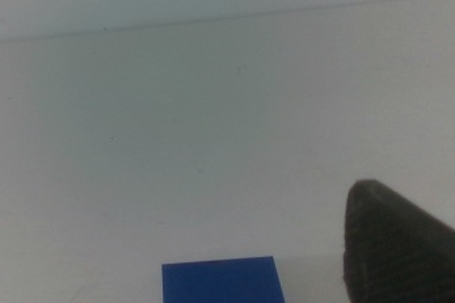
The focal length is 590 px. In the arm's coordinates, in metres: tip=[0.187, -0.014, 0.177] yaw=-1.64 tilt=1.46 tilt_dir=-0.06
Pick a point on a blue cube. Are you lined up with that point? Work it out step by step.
Blue cube: pixel (223, 286)
Going straight down, the gripper lands: below the image
Offset right in the image ≈ 0.018 m
Offset up in the image ≈ 0.093 m
Image right, in the arm's axes = (cos(yaw), sin(yaw)) = (cos(-1.64), sin(-1.64)) = (-0.069, -0.998)
Image up, in the arm's axes = (-sin(yaw), cos(yaw)) = (0.998, -0.069)
Move = offset right × image right + offset up × image up = 0.018 × (-0.069, -0.998) + 0.093 × (0.998, -0.069) = (0.092, -0.024) m
New position = tip + move = (0.187, -0.014) + (0.092, -0.024) = (0.279, -0.038) m
Length of the move = √(0.092² + (-0.024)²) = 0.095 m
Lined up (within 0.02 m)? 0.095 ≥ 0.02, so no
